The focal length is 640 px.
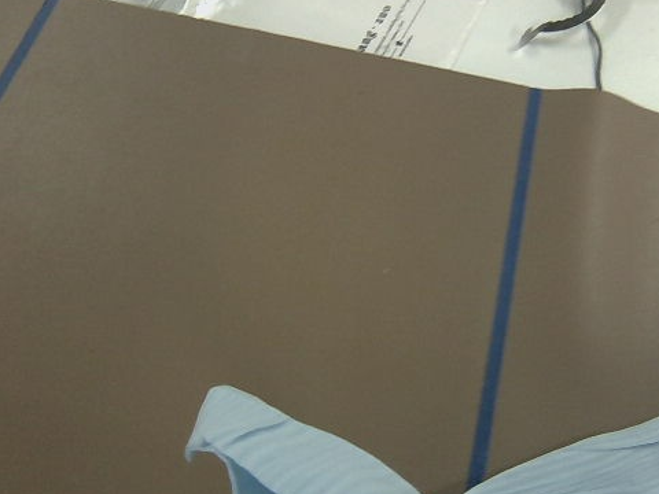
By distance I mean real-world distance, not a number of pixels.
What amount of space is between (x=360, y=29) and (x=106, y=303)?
0.389m

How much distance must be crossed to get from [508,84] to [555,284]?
0.173 m

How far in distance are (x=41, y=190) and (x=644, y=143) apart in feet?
1.473

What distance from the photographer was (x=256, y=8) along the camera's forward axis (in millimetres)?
659

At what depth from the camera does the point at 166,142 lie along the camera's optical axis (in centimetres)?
48.1

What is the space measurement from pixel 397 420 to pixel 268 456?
20.1 cm

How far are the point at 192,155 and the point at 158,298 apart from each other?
0.112 metres

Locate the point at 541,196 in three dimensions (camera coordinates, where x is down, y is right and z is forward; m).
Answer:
(-0.037, 0.156, 0.463)

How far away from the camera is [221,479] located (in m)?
0.381

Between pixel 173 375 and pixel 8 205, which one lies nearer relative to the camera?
pixel 173 375

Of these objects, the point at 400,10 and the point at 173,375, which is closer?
the point at 173,375

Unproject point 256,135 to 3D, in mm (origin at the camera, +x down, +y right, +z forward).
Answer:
(-84, -55, 484)

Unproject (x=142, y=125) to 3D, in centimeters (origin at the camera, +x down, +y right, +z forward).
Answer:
(-9.1, -13.9, 48.8)

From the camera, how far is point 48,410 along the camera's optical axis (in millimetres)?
400

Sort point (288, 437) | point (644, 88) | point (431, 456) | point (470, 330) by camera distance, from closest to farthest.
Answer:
1. point (288, 437)
2. point (431, 456)
3. point (470, 330)
4. point (644, 88)

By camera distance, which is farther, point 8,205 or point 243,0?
point 243,0

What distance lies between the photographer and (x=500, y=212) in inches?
18.00

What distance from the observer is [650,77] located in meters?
0.643

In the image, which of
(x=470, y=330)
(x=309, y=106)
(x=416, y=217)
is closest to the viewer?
(x=470, y=330)

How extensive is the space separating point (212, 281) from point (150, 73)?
0.606 feet

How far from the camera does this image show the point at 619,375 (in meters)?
0.406

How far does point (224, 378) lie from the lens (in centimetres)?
40.7

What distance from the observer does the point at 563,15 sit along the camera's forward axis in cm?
67.2
